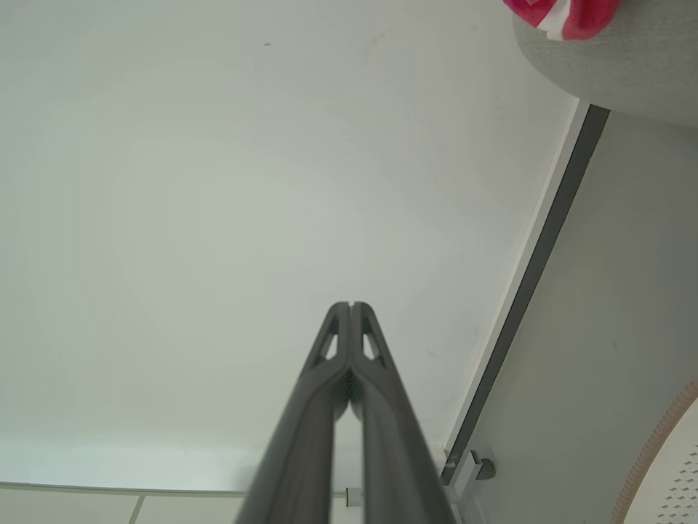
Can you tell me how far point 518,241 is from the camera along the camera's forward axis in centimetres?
75.1

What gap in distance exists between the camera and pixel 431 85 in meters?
0.607

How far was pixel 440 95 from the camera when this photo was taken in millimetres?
615

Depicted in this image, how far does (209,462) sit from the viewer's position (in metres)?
1.051

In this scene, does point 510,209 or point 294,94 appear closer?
point 294,94

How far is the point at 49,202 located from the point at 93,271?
0.150 m

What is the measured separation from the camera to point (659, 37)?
20.1 centimetres

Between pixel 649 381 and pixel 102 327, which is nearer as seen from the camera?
pixel 649 381

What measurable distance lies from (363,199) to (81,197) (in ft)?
1.701

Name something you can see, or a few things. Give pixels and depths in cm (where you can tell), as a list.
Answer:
- clothing (563, 11)
- seat (676, 65): 20.3 cm

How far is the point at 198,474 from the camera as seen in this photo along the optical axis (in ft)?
3.515

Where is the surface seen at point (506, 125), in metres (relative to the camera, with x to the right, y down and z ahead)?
(0.278, -0.241, 0.641)

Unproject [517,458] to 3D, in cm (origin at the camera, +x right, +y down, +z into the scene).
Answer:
(40.3, 47.0, 80.3)

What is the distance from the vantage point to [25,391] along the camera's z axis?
2.833 ft

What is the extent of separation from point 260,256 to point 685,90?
2.162ft

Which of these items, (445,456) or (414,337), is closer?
(414,337)

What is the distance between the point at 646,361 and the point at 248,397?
0.861 meters

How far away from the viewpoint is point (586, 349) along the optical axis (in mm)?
638
